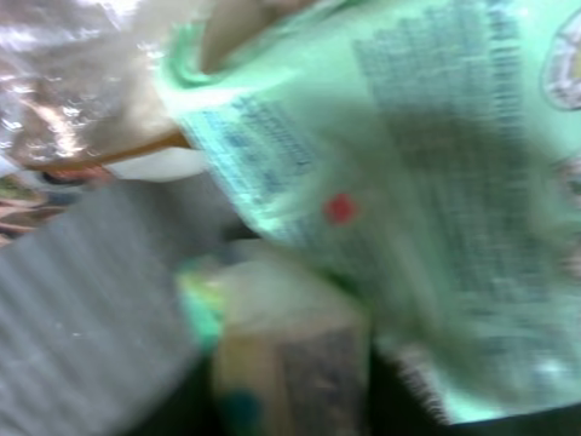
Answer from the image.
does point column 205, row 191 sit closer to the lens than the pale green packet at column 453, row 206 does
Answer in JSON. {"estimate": false}
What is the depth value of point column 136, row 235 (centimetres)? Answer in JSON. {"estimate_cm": 11.5}
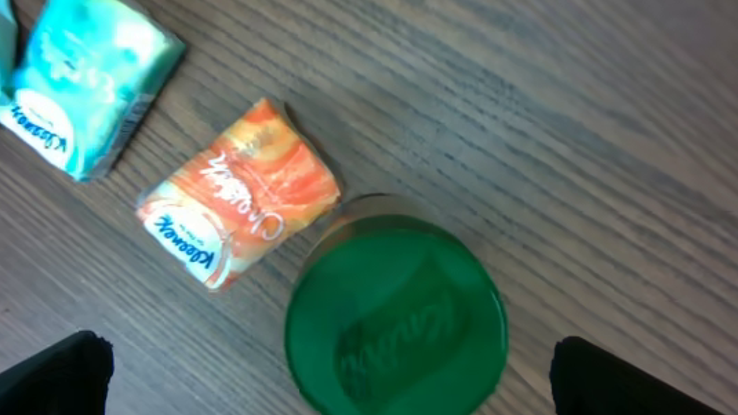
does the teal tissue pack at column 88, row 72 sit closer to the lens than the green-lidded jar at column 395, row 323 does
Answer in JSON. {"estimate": false}
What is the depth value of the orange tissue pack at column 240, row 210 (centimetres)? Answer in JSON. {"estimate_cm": 17.9}
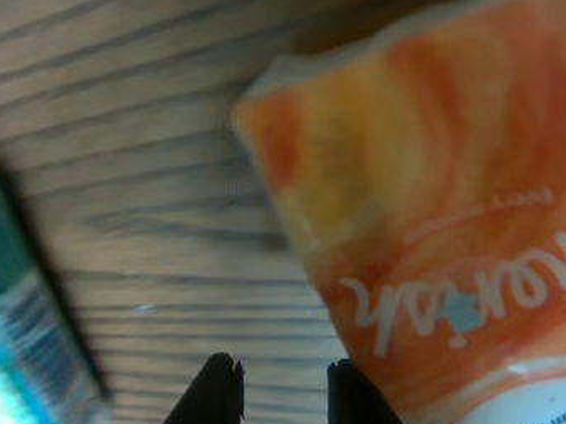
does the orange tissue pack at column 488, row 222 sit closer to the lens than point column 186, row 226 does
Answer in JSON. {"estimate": true}
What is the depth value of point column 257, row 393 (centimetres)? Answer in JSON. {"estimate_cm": 13.2}
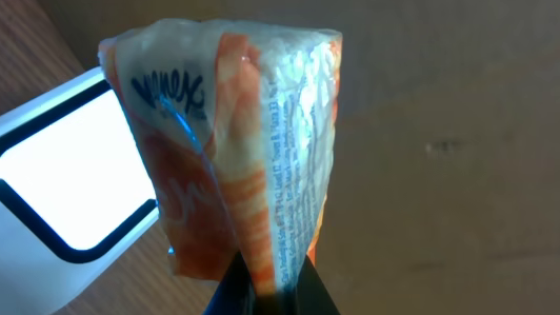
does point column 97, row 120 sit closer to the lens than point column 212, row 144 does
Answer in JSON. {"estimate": false}
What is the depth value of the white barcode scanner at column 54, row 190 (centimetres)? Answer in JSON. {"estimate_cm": 16.4}
